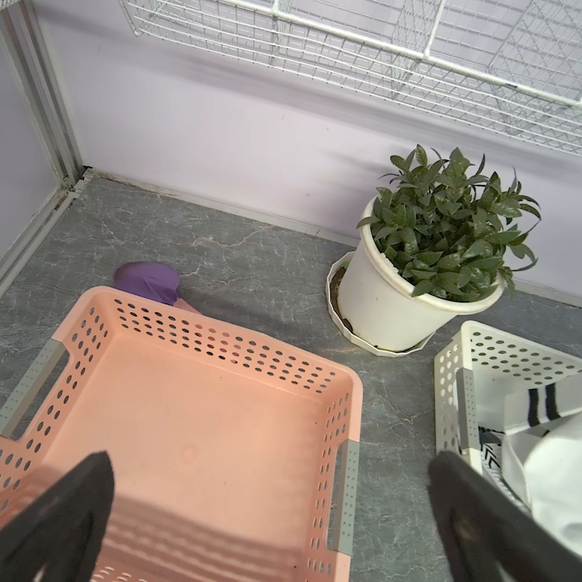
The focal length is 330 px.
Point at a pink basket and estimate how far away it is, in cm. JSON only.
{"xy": [222, 417], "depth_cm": 36.8}
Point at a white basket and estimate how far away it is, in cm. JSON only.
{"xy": [488, 358], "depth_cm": 44.2}
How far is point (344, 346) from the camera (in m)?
0.446
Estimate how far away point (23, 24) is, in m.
0.396
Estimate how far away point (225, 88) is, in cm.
43.7
